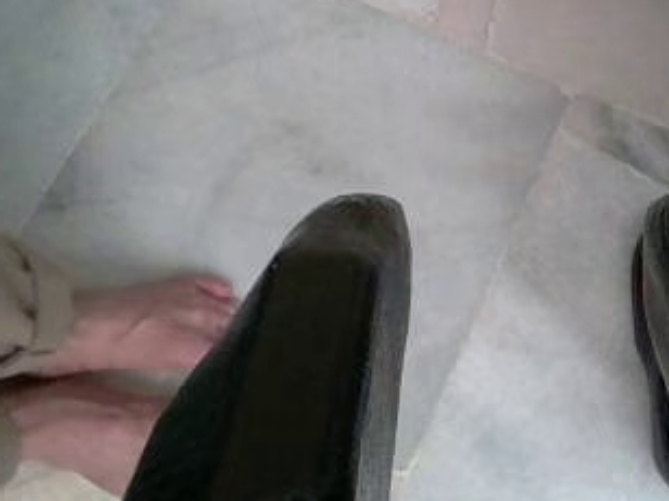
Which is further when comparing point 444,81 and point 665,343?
point 444,81

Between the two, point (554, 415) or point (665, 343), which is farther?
point (554, 415)

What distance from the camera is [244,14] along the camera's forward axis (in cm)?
71.5

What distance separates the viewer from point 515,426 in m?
0.653

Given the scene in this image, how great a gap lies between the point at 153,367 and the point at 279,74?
24.3 centimetres

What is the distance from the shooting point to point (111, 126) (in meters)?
0.755

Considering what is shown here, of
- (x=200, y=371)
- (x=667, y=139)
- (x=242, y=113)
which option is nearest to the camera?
(x=200, y=371)

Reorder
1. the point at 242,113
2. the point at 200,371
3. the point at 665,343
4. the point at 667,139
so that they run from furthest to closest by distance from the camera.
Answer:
the point at 242,113
the point at 667,139
the point at 665,343
the point at 200,371

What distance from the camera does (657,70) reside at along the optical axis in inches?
24.42

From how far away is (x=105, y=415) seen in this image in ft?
2.322

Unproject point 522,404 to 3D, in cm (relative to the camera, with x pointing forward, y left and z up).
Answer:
(65.1, -13.9, -11.4)

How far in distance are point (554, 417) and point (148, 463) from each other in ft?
2.007

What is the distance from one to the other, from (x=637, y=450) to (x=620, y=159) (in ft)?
0.690

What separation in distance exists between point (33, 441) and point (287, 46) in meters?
0.347

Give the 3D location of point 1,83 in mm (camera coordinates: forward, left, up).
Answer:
(791, 280, 143)

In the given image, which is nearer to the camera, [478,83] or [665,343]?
[665,343]

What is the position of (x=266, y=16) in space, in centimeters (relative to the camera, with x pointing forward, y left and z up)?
(70.9, 5.3, 18.6)

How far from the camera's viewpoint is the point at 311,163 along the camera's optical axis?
2.301ft

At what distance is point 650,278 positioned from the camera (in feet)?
0.320

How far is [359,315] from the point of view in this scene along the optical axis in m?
0.071

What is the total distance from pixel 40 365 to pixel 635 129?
0.467 meters

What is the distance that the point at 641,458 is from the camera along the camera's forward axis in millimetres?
627

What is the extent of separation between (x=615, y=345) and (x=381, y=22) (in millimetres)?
303
